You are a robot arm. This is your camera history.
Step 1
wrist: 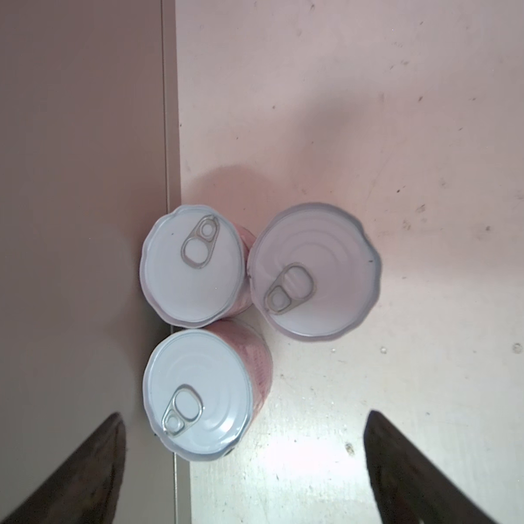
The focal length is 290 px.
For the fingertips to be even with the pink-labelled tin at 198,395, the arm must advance 2.6 inches.
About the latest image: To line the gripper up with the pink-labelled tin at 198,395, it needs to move 0.9 inches left.
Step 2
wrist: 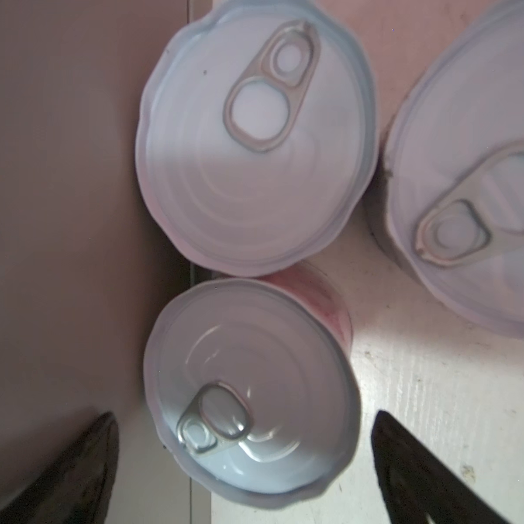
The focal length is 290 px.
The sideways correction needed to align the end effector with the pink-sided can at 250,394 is 0.2 inches right.
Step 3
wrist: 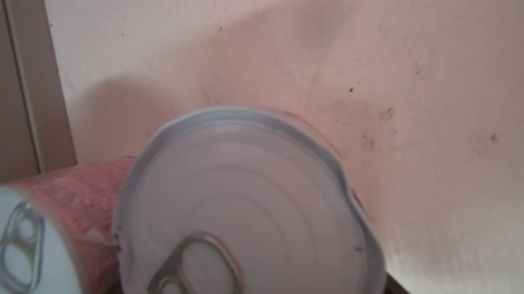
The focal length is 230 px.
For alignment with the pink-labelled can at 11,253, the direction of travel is left.
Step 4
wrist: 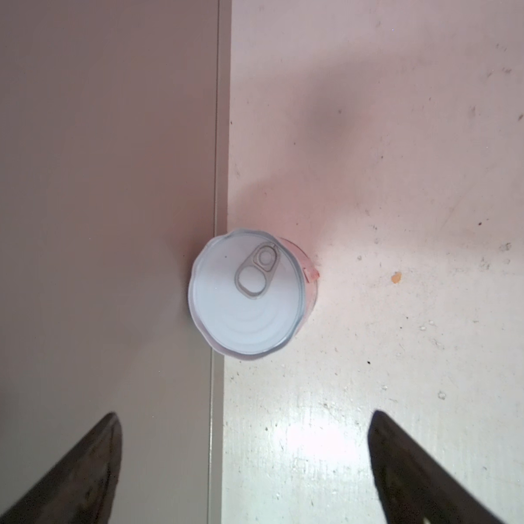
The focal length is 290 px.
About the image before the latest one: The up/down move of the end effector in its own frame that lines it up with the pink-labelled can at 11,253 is 0.5 inches up.
